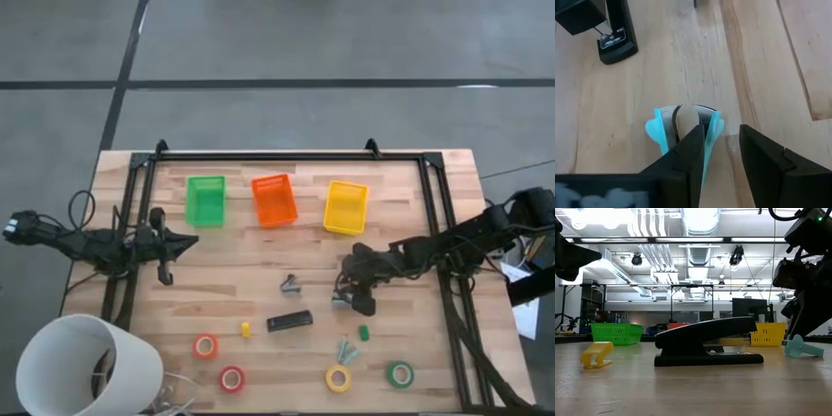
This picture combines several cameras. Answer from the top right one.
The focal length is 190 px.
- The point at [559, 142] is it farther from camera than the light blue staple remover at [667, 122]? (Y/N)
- Y
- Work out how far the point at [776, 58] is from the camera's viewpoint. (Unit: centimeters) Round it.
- That's 13 centimeters.
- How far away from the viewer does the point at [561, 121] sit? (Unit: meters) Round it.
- About 0.17 meters.
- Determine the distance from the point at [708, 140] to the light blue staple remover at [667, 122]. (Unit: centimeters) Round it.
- Just about 3 centimeters.
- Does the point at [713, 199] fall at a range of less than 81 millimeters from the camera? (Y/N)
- N
